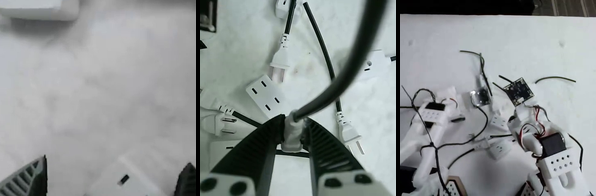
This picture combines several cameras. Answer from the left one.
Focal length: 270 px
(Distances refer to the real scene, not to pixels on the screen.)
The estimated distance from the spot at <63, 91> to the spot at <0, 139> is 6 centimeters.
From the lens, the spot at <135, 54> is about 13 centimeters away.
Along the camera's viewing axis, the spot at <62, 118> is 15 centimeters out.
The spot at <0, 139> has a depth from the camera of 18 centimeters.
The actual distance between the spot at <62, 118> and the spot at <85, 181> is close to 4 centimeters.
